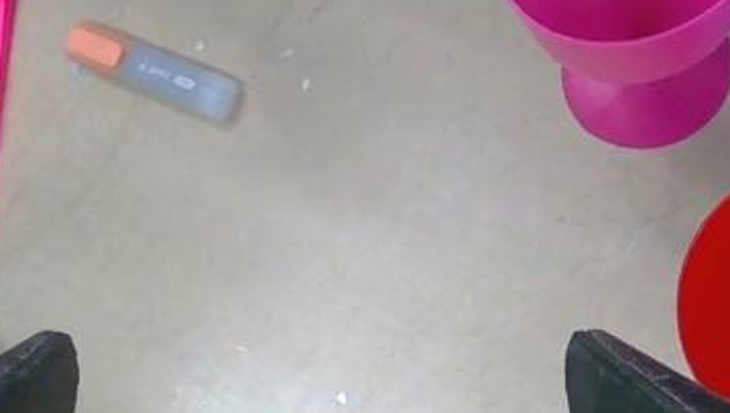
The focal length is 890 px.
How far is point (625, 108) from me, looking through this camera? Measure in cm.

About 40.9 cm.

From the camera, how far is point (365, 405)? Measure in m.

Estimated at 0.436 m.

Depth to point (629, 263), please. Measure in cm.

Looks like 40.5 cm.

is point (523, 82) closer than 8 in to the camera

No.

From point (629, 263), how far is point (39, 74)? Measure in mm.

The distance is about 362 mm.

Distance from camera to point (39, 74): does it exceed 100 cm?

No.

